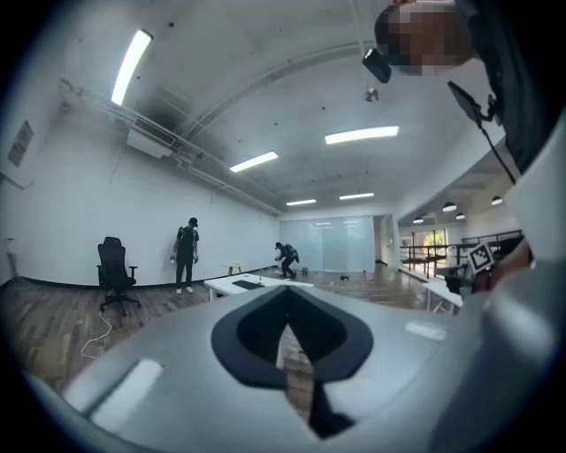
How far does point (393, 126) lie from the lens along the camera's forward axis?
132.7 cm

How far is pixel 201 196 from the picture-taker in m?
3.237

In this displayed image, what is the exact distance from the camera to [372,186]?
474.3 cm

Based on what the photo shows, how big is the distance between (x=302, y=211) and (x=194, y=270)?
15.530 ft

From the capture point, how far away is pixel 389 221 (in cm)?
453.7

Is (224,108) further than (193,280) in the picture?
No

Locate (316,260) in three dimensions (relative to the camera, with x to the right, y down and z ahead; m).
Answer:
(1.404, 1.588, 5.342)

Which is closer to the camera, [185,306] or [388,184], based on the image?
[185,306]

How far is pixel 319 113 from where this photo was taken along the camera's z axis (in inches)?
82.29

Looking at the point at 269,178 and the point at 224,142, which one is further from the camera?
the point at 269,178

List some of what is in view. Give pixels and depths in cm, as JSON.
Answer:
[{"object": "distant table", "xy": [233, 285], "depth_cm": 110.5}]

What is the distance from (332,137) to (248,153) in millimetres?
2383

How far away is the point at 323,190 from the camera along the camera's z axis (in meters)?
5.539

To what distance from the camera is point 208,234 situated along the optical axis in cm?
338.2

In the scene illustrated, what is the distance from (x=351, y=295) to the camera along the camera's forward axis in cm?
240.6

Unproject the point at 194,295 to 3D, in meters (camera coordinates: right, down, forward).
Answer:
(-1.734, 1.449, 2.152)

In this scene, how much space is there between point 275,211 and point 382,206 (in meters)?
4.372

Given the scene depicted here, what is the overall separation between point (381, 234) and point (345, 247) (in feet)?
7.836
